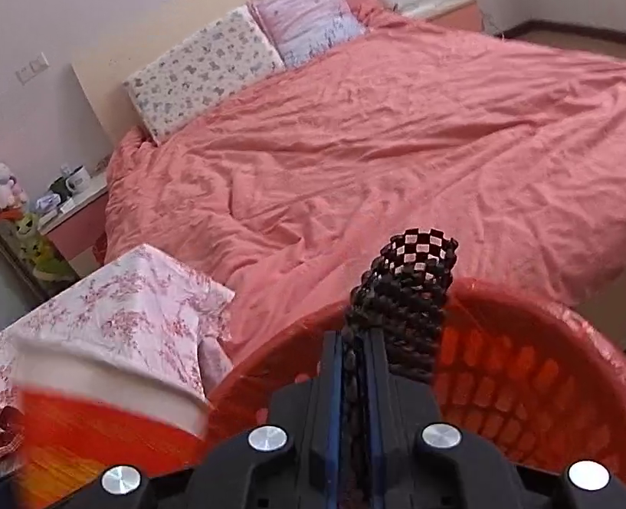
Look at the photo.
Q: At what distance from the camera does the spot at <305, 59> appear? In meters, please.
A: 1.98 meters
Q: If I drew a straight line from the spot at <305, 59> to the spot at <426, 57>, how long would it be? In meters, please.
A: 0.70 meters
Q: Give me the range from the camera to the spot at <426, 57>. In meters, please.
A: 1.47 meters
